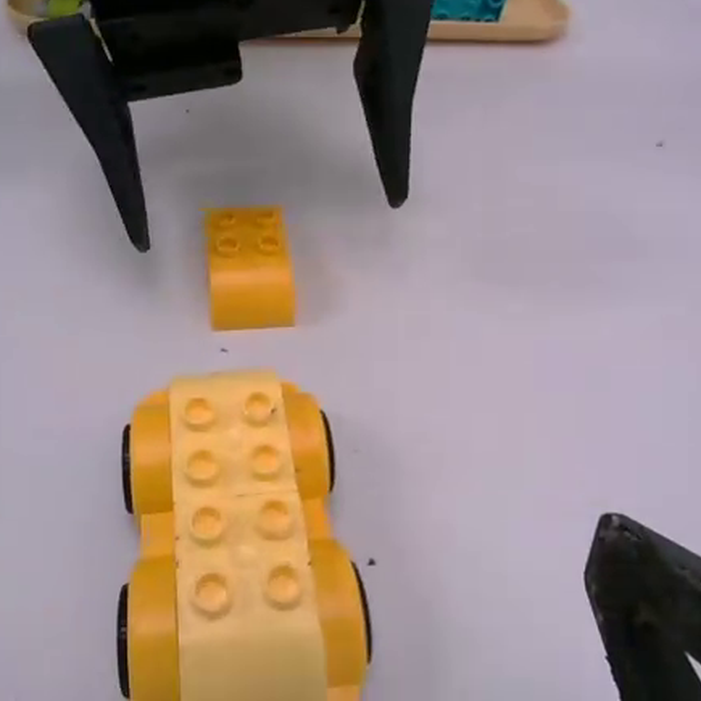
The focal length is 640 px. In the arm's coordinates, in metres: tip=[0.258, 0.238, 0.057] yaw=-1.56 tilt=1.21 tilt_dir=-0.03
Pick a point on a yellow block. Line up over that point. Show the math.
Yellow block: pixel (252, 643)
Where the gripper would land: (261, 659)
Gap right in the image ≈ -0.002 m
Gap up in the image ≈ 0.003 m
Image right, in the arm's axes = (cos(yaw), sin(yaw)) = (cos(-1.56), sin(-1.56)) = (0.011, -1.000)
Image up, in the arm's axes = (-sin(yaw), cos(yaw)) = (1.000, 0.011)
Move = gap right · image right + gap up · image up = -0.002 · (0.011, -1.000) + 0.003 · (1.000, 0.011) = (0.003, 0.002) m
Target = tip + move = (0.258, 0.238) + (0.003, 0.002) = (0.261, 0.240) m
Distance to move = √(0.003² + 0.002²) = 0.004 m
Lined up to begin with (within 0.02 m)? 0.004 < 0.02, so yes
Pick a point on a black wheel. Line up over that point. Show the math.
Black wheel: pixel (123, 676)
Where the gripper would land: (261, 659)
Gap right in the image ≈ -0.032 m
Gap up in the image ≈ 0.002 m
Image right, in the arm's axes = (cos(yaw), sin(yaw)) = (cos(-1.56), sin(-1.56)) = (0.011, -1.000)
Image up, in the arm's axes = (-sin(yaw), cos(yaw)) = (1.000, 0.011)
Move = gap right · image right + gap up · image up = -0.032 · (0.011, -1.000) + 0.002 · (1.000, 0.011) = (0.002, 0.032) m
Target = tip + move = (0.258, 0.238) + (0.002, 0.032) = (0.260, 0.270) m
Distance to move = √(0.002² + 0.032²) = 0.032 m
Lined up to begin with (within 0.02 m)? 0.032 ≥ 0.02, so no
